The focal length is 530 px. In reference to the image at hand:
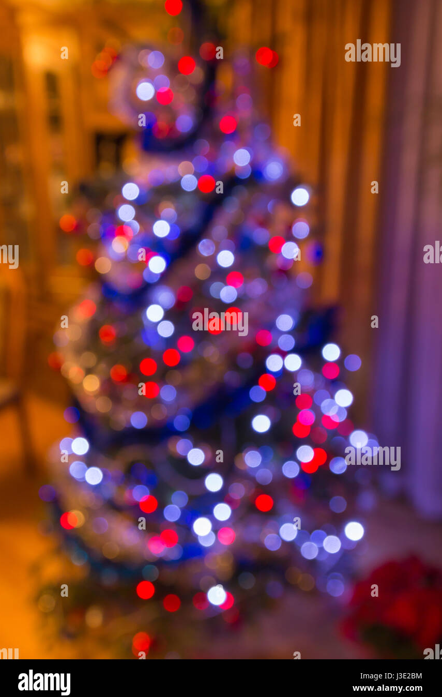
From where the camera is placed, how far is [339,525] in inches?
72.7

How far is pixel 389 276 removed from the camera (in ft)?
7.21

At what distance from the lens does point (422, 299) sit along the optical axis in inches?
82.5

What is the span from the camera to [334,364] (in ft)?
5.63

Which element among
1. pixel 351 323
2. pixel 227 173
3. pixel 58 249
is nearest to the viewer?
pixel 227 173

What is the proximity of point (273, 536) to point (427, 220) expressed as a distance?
130 cm

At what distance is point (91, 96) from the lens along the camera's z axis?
2592 mm

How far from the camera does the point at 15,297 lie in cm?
235

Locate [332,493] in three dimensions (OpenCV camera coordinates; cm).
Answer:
(38, 49, 181)

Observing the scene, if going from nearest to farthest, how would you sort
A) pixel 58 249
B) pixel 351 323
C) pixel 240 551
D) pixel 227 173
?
pixel 227 173
pixel 240 551
pixel 351 323
pixel 58 249

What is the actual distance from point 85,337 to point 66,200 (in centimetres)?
48

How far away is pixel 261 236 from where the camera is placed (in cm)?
161

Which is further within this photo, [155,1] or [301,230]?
[155,1]

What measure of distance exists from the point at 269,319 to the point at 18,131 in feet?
6.82

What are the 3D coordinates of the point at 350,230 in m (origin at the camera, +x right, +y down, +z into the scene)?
(0.53, -0.49, 2.19)

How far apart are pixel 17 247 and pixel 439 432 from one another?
2.47 meters

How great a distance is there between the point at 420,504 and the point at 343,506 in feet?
2.02

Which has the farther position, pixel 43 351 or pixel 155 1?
pixel 43 351

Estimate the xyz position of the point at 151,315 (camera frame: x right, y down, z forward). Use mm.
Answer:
(-206, -97, 1564)

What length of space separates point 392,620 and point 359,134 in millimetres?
1737

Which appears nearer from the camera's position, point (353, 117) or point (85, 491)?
point (85, 491)

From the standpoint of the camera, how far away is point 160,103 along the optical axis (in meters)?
1.52

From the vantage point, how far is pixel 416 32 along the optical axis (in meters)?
1.92
